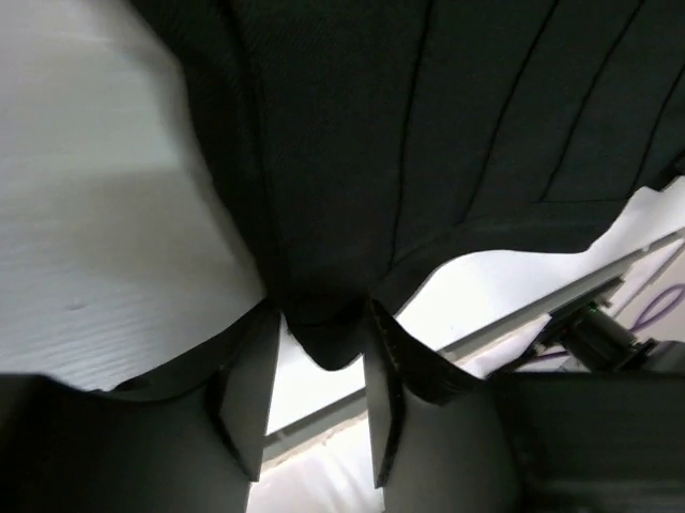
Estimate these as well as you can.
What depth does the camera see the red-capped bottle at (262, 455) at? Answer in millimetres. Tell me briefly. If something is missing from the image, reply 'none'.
none
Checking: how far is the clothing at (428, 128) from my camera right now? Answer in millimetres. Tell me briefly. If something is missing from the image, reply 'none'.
It's roughly 125 mm from the lens.
